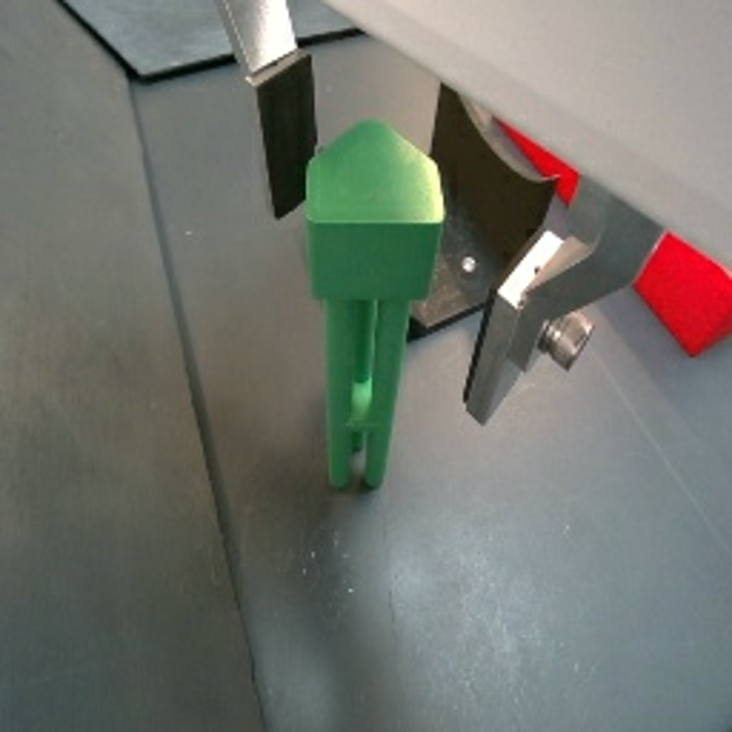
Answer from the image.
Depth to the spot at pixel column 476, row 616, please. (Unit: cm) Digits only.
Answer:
22.3
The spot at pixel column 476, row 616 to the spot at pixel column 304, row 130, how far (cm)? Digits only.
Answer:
18.7
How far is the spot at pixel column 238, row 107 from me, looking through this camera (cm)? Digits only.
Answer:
40.0
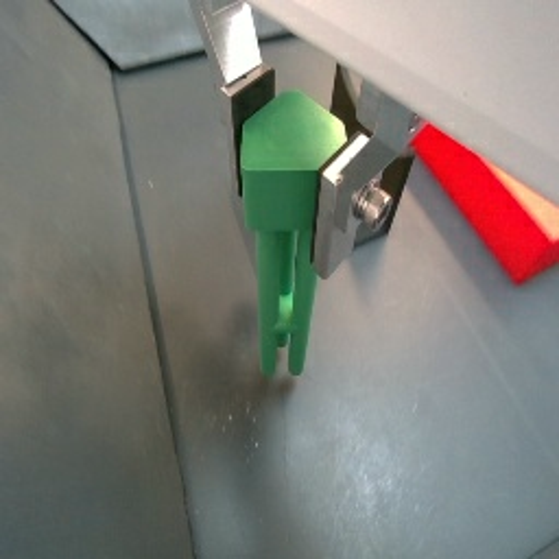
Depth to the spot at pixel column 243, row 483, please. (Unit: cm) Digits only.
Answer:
23.1
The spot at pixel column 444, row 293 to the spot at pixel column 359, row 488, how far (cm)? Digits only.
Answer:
15.2
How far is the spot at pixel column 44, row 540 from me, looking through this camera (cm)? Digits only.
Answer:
15.7
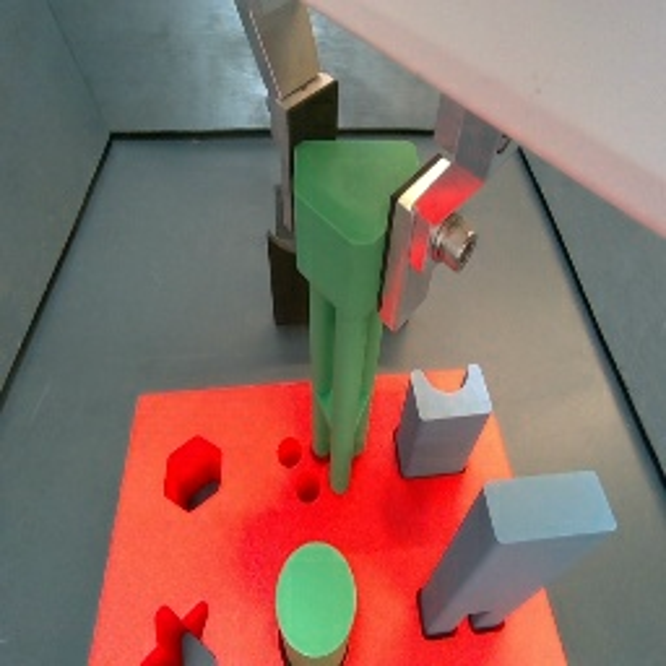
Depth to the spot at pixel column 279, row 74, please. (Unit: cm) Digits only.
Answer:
12.7
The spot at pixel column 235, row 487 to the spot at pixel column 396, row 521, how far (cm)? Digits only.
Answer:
9.3
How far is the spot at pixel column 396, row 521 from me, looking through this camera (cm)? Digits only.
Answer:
22.8
